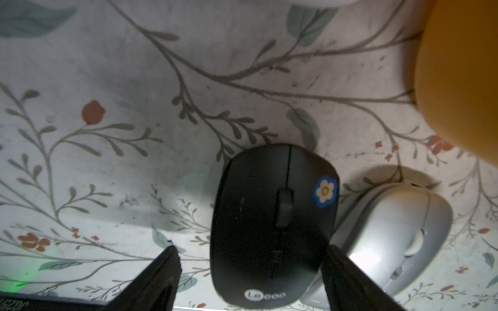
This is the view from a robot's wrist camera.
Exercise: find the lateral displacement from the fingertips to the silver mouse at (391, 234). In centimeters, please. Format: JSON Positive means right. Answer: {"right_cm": 6.9}
